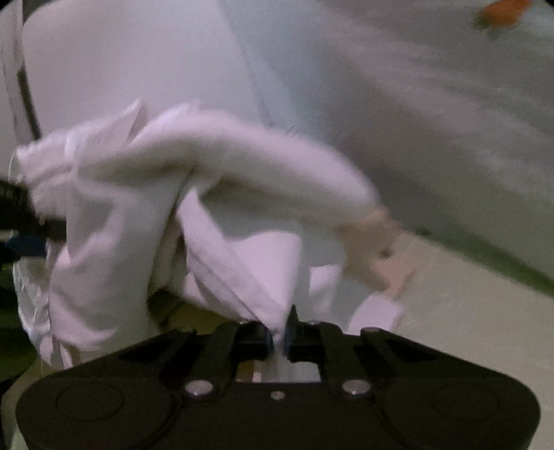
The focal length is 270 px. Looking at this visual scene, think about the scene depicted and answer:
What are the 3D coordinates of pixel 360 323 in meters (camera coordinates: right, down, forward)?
(0.085, 0.100, 0.250)

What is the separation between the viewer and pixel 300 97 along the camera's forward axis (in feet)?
1.305

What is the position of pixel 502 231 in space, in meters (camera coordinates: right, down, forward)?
(0.278, 0.002, 0.243)

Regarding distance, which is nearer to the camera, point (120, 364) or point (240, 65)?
point (120, 364)

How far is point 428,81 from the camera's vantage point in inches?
8.81

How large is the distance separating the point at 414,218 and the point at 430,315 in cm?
16.3

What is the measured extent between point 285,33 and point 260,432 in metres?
0.440

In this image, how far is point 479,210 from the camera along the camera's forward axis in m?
0.259

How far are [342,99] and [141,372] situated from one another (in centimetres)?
37.7

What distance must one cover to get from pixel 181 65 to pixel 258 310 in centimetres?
46.9

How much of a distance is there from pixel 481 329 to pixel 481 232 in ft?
0.424

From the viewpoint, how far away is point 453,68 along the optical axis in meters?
0.191

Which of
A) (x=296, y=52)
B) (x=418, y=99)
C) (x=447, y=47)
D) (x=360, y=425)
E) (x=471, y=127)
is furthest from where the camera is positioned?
(x=296, y=52)

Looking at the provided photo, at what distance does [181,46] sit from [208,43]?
0.051 meters

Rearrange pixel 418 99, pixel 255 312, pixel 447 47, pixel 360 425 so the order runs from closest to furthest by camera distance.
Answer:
1. pixel 360 425
2. pixel 255 312
3. pixel 447 47
4. pixel 418 99

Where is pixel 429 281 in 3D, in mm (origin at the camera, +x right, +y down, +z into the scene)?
(193, 68, 292)

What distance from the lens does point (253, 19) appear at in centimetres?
35.2

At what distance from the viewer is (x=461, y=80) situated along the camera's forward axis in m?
0.192

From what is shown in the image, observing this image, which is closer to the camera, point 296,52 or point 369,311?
point 369,311

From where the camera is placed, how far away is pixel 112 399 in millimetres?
41

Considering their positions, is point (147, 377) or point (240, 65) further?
point (240, 65)

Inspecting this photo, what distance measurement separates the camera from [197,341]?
0.266 ft

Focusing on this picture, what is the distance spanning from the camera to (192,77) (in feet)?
1.362
